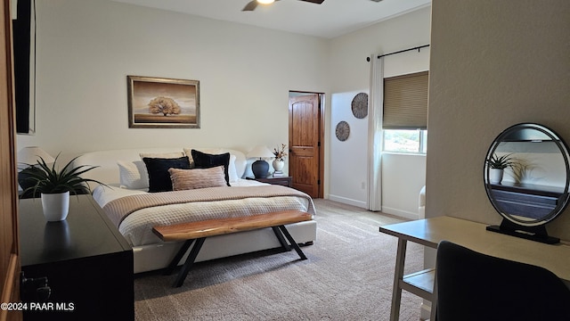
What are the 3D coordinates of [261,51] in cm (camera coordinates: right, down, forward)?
(-39, -180, 601)

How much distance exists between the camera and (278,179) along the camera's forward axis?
5.67 metres

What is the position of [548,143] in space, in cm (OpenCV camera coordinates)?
(132, -9, 183)

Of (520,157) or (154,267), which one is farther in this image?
(154,267)

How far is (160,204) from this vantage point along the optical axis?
10.8 feet

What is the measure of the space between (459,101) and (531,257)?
3.44 feet

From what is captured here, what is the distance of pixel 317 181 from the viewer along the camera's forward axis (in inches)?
271

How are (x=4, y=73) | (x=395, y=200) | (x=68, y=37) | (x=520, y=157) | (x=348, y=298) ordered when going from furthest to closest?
(x=395, y=200), (x=68, y=37), (x=348, y=298), (x=520, y=157), (x=4, y=73)

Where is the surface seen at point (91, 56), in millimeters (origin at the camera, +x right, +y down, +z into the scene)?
(-2514, -1347, 4730)

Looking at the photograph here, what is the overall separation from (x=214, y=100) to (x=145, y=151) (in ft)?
4.32

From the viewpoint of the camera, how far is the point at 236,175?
17.1ft

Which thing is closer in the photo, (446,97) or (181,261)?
(446,97)

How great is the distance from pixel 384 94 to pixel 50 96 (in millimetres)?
4606

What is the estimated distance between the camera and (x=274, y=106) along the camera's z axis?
6.22 metres

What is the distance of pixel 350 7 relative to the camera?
4.95 metres

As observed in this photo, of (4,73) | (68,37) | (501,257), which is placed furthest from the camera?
(68,37)

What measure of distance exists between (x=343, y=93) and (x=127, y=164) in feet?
12.3

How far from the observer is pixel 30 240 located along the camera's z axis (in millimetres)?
1346

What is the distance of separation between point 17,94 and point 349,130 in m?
5.35

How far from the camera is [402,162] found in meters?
5.44

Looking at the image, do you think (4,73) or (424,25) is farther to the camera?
(424,25)

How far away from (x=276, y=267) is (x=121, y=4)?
401cm

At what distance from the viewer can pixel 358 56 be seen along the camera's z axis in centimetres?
606
